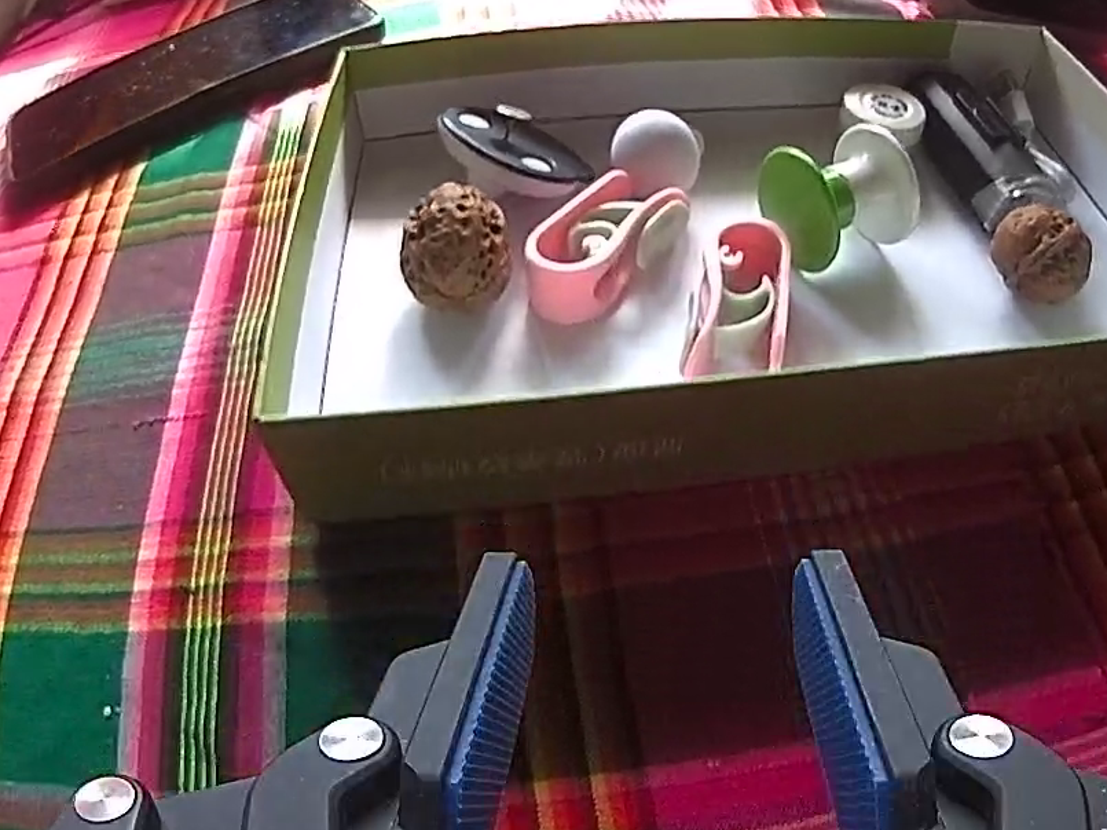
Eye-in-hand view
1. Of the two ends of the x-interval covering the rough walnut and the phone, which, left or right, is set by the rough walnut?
right
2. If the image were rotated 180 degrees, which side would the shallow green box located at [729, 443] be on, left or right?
left
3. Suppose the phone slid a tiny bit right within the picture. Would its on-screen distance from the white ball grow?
no
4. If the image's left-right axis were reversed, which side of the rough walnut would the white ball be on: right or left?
left
